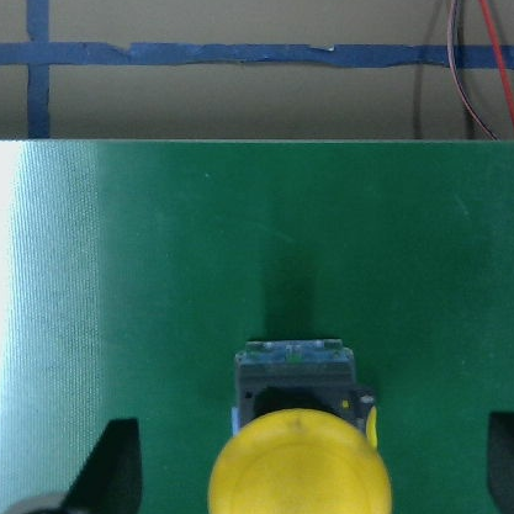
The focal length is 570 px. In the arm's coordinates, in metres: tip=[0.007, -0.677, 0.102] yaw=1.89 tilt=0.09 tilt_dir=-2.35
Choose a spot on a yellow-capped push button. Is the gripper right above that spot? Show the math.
Yellow-capped push button: pixel (301, 465)
Going straight down, the gripper lands at: (310, 431)
Gap right in the picture ≈ -0.003 m
Gap up in the picture ≈ 0.001 m
Picture right, in the arm's axes = (cos(yaw), sin(yaw)) = (cos(1.89), sin(1.89)) = (-0.314, 0.949)
Picture up, in the arm's axes = (-sin(yaw), cos(yaw)) = (-0.949, -0.314)
Move = gap right × picture right + gap up × picture up = -0.003 × (-0.314, 0.949) + 0.001 × (-0.949, -0.314) = (0.000, -0.003) m
Goal = tip + move = (0.007, -0.677) + (0.000, -0.003) = (0.007, -0.680) m
Distance to move = √(0.000² + (-0.003)²) = 0.003 m
Lined up (within 0.02 m)? 0.003 < 0.02, so yes
